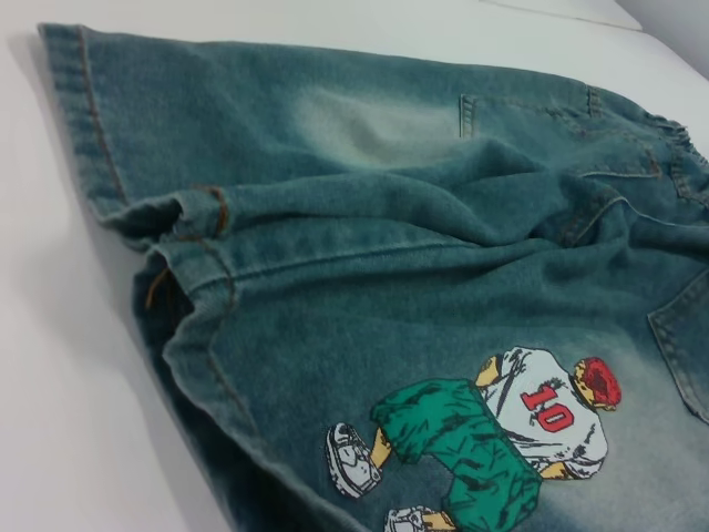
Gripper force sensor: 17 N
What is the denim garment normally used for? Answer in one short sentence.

It is worn as clothing on the lower body.

From the camera's point of view, which is nearer: the spot at (487, 513) or the hems at (83, 111)?

The spot at (487, 513)

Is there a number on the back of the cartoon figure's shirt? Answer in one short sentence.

Yes, there is a number on the back of the shirt.

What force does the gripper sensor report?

17 N

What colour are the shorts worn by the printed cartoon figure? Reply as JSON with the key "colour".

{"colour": "green"}

